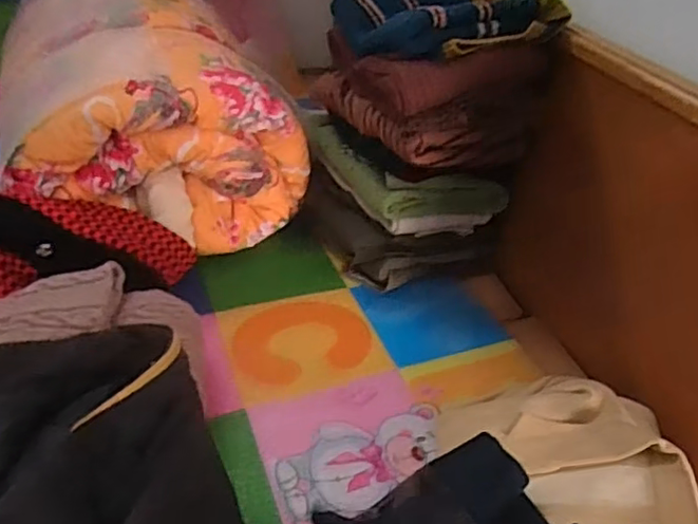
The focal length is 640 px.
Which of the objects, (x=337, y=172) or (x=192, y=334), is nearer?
(x=192, y=334)

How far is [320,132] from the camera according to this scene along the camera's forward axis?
3.515ft

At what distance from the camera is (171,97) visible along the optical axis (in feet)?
3.00

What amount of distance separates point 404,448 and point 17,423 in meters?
0.40

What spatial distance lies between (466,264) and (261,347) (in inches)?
14.17

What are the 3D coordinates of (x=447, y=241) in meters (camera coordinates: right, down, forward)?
(0.155, -0.032, 1.006)

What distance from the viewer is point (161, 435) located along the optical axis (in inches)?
22.88

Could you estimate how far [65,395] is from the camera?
60.1 centimetres

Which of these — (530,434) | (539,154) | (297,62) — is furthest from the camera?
(297,62)

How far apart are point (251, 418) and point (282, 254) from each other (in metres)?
0.36

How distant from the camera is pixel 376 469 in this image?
2.339ft

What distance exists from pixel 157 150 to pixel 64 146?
124mm

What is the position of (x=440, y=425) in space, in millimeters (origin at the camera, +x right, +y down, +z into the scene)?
(108, 191, 745)

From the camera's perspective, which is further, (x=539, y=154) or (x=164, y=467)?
(x=539, y=154)

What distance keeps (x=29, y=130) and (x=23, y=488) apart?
56.7 centimetres

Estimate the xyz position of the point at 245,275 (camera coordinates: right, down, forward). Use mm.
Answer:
(-166, 21, 1051)

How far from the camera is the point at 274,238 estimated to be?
1071 mm

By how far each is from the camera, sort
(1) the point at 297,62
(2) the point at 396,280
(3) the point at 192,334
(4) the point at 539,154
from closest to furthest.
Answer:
(3) the point at 192,334
(4) the point at 539,154
(2) the point at 396,280
(1) the point at 297,62

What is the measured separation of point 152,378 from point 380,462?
0.916 ft

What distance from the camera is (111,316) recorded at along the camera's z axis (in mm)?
743

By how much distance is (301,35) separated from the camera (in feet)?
5.65

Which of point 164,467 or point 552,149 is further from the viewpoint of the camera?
point 552,149

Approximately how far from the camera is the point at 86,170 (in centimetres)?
95.7
